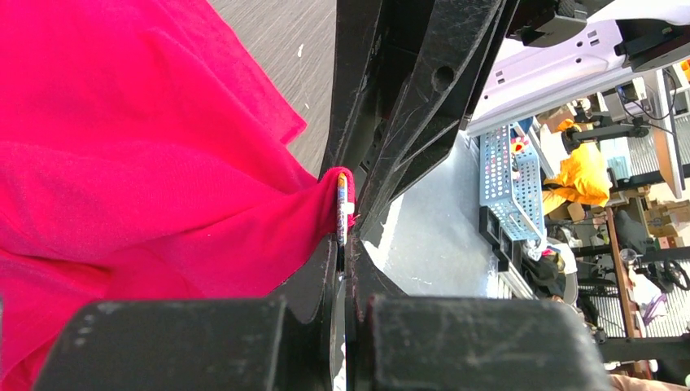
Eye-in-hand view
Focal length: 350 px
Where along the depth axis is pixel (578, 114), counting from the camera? About 127.6 centimeters.
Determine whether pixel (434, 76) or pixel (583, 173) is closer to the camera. Pixel (434, 76).
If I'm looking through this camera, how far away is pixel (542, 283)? About 117.2 centimeters.
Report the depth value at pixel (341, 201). About 14.8 centimeters.
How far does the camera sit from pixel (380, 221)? About 55.3 centimeters.
